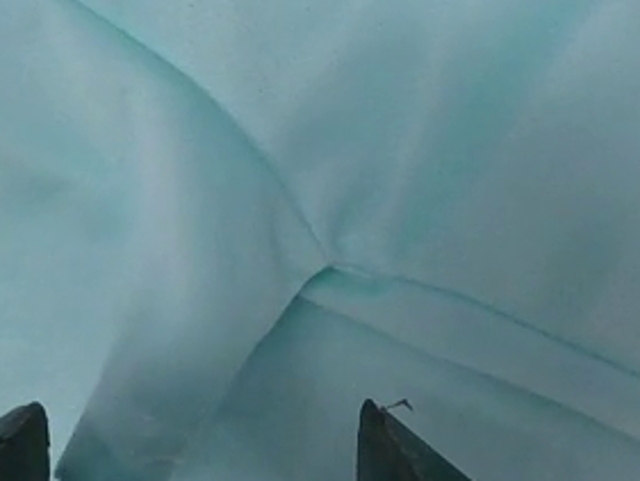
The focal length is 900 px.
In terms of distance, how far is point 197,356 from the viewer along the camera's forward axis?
180 mm

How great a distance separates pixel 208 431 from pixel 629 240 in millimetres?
90

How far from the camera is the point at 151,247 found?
17.6 centimetres

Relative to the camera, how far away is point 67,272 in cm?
17.7

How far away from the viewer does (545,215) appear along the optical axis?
0.172m

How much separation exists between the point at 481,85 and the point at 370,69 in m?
0.020

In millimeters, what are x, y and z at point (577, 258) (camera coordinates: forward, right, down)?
(174, 48, 4)

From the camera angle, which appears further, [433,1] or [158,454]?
[158,454]

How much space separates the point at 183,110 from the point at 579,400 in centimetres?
9.6

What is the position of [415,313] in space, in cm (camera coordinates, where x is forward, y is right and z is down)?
(17.8, 1.8, 1.4)

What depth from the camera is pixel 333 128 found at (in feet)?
0.552

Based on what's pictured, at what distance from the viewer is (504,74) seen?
0.544 ft

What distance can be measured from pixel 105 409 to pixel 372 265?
0.206 feet

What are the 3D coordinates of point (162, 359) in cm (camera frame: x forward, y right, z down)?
(18.1, -3.2, 2.4)

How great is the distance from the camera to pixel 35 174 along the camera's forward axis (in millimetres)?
172

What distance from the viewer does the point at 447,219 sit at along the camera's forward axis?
0.565ft

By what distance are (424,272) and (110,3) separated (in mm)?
77

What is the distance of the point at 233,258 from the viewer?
176mm
